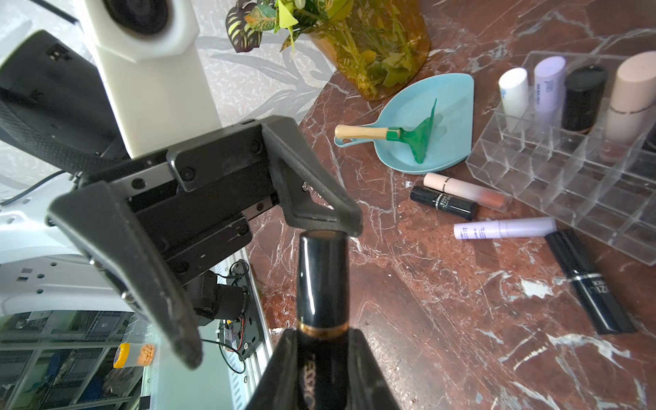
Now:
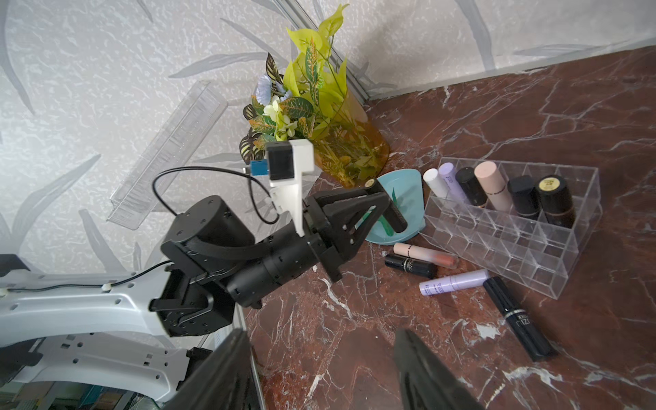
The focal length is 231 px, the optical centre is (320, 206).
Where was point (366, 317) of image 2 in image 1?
[378, 253]
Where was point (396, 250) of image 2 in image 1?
[426, 182]
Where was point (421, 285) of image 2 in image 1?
[457, 227]
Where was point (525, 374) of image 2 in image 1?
[578, 342]
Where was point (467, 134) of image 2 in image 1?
[559, 22]
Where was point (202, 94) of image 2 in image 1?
out of view
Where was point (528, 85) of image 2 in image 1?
out of view
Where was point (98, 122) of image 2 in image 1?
out of view
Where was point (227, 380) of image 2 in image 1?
on the gripper
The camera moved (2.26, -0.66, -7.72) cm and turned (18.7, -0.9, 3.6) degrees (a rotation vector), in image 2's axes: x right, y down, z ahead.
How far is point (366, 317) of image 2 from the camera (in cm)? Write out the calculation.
Same point in image 1: (378, 253)
Lens distortion: small, but non-square pixels can throw off triangulation
Depth ≈ 36.9 cm
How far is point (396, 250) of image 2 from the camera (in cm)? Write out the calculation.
Same point in image 1: (426, 182)
Lens distortion: small
With the camera's turn undone = (426, 182) rotated by (-18.7, 0.9, -3.6) degrees = (433, 251)
Shift in x = 433 - 396 = 37 px
Pixels from centre = 433 - 320 = 113 px
Depth = (focal length × move right - pixels from centre × move ahead) / shift = (231 × 2.26 - 113 × (-7.72)) / 37 = (522.06 - (-872.36)) / 37 = 1394.42 / 37 = 37.7 cm
